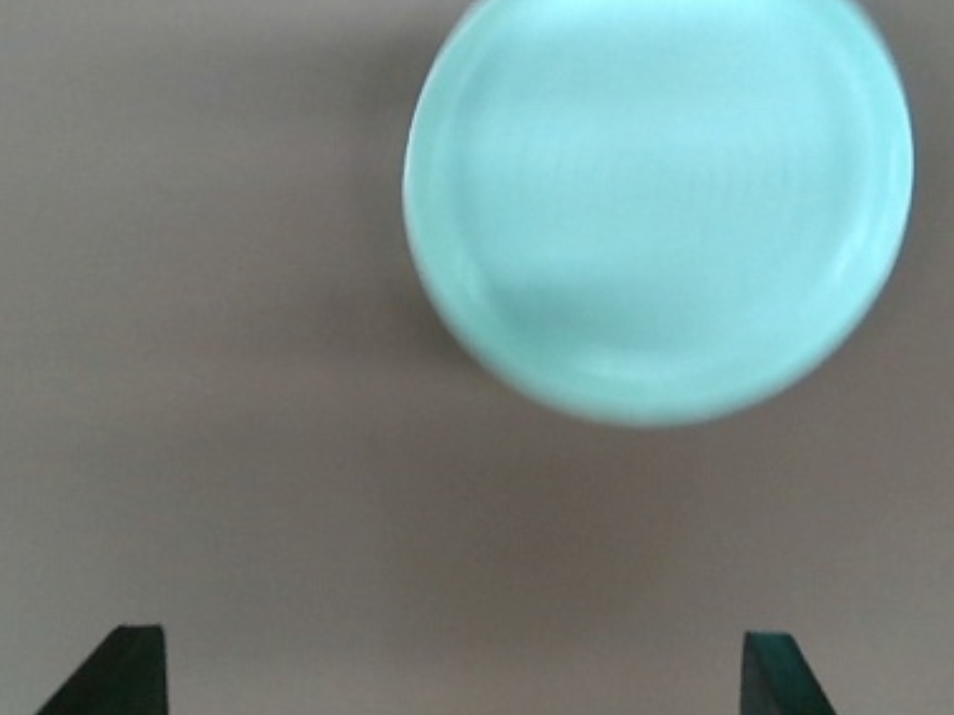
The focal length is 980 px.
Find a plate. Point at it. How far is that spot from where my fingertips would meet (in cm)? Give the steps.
Where the fingertips would meet: at (456, 651), depth ≈ 16.4 cm
Plate: at (656, 161), depth ≈ 36.5 cm
Ahead = object depth - fingertip depth = 36.5 - 16.4 = 20.1 cm
Right of the fingertips ≈ 6.2 cm
Down from the fingertips ≈ -10.8 cm
Straight-line distance = √(ahead² + right² + down²) = √(20.1² + 6.2² + (-10.8)²) = 23.6 cm
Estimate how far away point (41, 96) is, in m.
0.362
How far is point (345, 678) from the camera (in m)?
0.461
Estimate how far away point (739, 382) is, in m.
0.394
